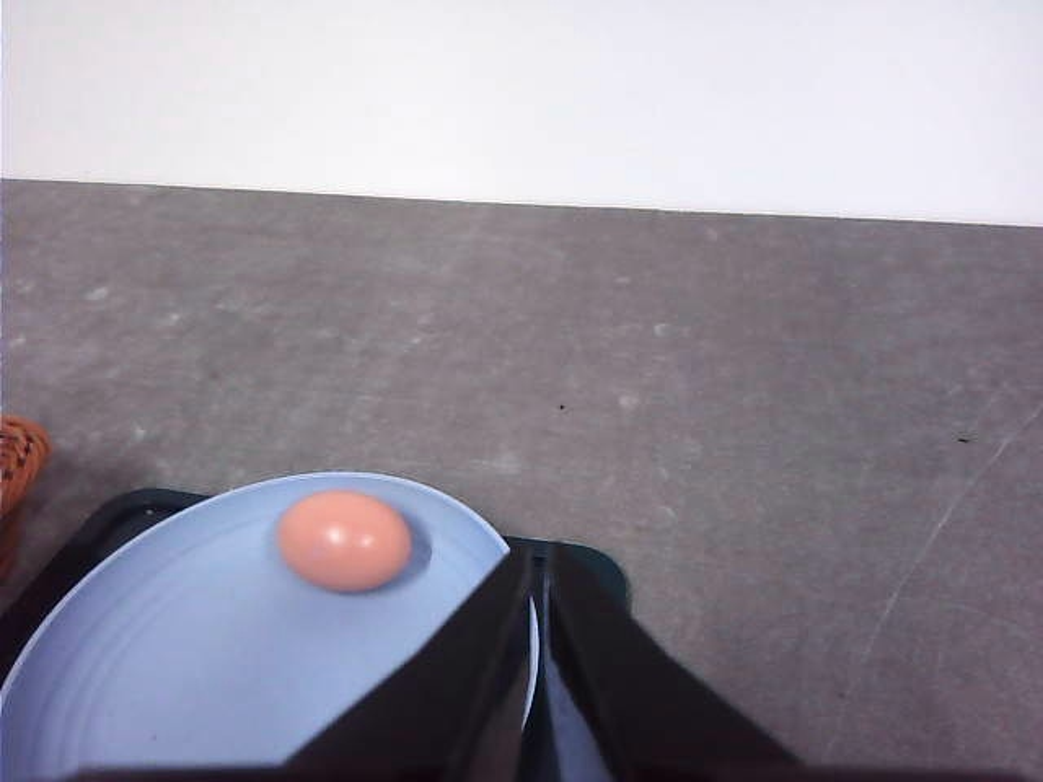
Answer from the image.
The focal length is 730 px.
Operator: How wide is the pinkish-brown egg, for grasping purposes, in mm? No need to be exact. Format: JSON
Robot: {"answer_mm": 58}
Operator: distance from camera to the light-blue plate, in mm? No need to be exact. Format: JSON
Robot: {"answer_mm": 307}
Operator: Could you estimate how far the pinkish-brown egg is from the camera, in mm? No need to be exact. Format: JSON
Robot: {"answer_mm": 310}
